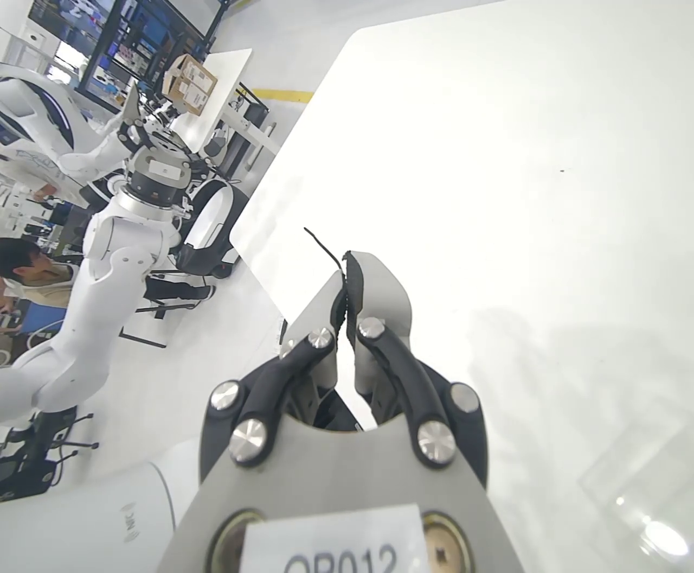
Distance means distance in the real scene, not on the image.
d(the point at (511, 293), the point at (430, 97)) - 1 foot
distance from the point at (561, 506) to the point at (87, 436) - 14 feet
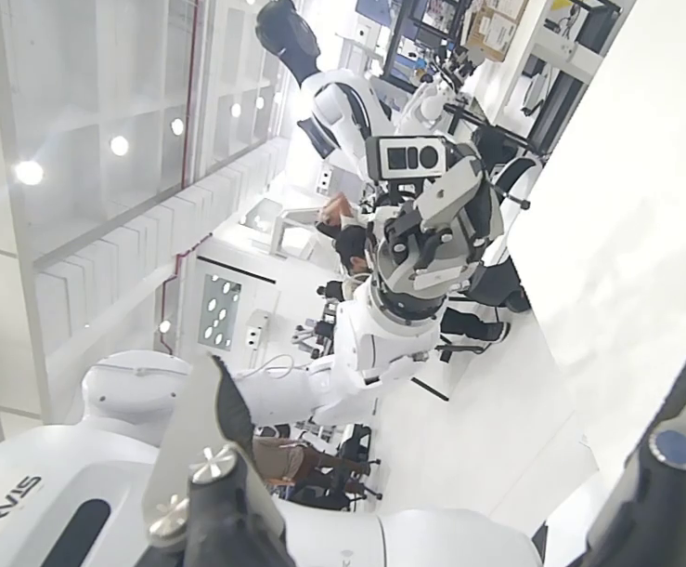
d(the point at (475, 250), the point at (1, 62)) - 15 feet
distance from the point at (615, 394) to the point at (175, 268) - 20 feet
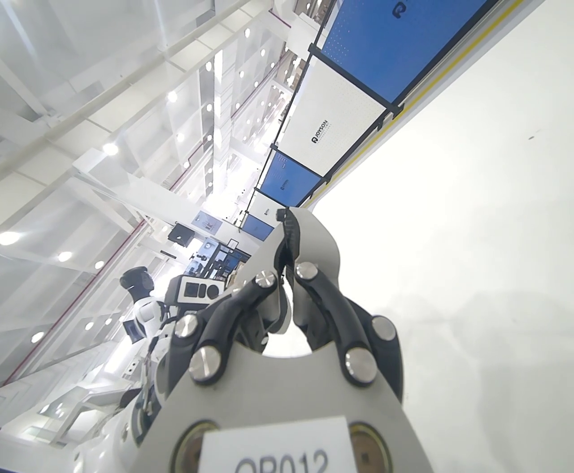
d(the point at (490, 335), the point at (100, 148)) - 20 feet
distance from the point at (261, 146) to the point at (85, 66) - 13 feet
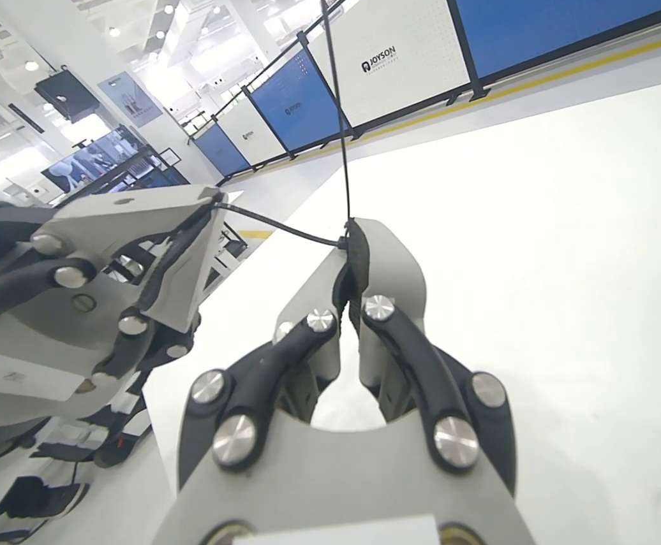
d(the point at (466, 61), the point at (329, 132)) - 5 feet
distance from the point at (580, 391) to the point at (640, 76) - 6 feet
